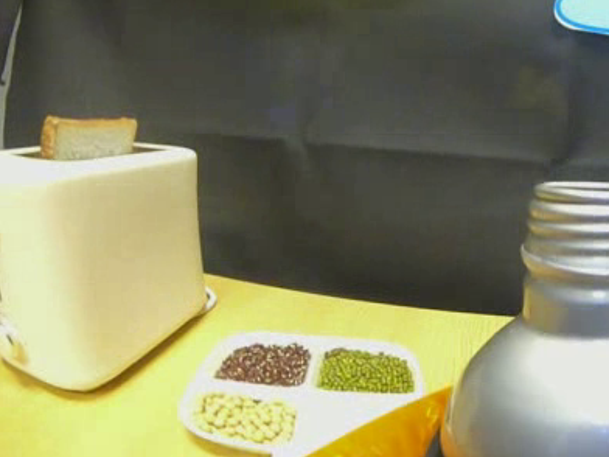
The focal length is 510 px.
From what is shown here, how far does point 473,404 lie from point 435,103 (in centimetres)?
48.7

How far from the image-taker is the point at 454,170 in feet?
1.758

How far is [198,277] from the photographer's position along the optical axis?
1.565 feet

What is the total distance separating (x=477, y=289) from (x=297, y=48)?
0.382 metres

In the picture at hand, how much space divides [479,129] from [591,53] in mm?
163

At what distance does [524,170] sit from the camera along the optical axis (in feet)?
1.675

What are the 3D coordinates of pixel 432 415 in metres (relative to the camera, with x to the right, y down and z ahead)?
(0.030, 0.059, 0.130)

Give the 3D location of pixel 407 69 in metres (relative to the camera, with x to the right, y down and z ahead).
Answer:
(0.105, -0.200, 0.535)

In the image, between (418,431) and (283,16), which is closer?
(418,431)

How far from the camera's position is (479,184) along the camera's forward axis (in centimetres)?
53.0

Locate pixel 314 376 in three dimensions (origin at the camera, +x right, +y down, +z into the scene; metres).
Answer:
(-0.001, 0.108, 0.327)

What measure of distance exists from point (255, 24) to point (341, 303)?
0.382 metres

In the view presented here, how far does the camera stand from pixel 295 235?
611mm

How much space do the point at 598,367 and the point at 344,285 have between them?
1.710ft

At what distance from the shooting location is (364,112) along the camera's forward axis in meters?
0.559

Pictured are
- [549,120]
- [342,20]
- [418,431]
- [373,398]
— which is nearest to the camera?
[418,431]

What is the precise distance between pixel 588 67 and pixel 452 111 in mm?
163

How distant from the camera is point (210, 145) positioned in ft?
2.071

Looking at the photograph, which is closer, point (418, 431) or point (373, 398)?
point (418, 431)

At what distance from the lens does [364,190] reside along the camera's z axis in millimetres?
573

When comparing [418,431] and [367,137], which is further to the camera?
[367,137]

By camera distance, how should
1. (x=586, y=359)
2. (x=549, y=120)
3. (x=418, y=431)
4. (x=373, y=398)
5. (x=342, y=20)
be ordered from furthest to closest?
(x=342, y=20), (x=549, y=120), (x=373, y=398), (x=418, y=431), (x=586, y=359)

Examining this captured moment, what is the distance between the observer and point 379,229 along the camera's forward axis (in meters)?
0.575
